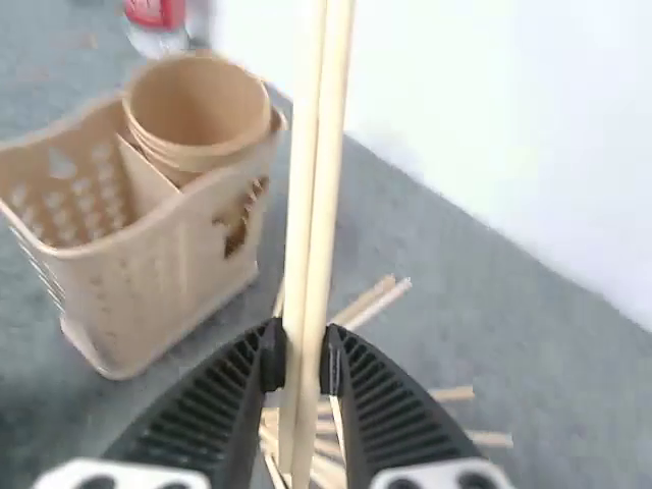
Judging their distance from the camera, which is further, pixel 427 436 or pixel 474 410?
pixel 474 410

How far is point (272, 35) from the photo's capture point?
48.7cm

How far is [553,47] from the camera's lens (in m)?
0.36

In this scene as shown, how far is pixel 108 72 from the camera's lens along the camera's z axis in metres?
0.49

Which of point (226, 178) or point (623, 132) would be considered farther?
point (623, 132)

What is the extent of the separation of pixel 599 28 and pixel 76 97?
1.509 ft

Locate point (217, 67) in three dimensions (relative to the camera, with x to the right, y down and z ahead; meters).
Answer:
(-0.068, -0.112, 0.303)

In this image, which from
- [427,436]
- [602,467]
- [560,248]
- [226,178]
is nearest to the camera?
[427,436]

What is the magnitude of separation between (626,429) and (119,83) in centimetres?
56.7

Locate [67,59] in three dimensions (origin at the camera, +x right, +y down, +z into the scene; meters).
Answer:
(-0.264, -0.188, 0.483)

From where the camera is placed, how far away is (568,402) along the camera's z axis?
1.258 feet

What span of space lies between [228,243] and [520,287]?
283 millimetres

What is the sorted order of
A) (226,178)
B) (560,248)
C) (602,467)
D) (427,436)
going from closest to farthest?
(427,436) < (226,178) < (602,467) < (560,248)

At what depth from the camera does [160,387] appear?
323mm

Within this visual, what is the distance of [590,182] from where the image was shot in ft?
1.37

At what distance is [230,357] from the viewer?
0.11 m

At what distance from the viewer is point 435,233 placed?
457mm

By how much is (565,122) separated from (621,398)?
0.24 metres

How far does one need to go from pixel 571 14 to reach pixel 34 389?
1.513 feet

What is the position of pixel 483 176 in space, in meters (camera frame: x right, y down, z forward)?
(0.163, -0.064, 0.469)

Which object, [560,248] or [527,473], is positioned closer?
[527,473]

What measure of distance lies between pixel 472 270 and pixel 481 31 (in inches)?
8.25

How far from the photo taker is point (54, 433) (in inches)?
11.62
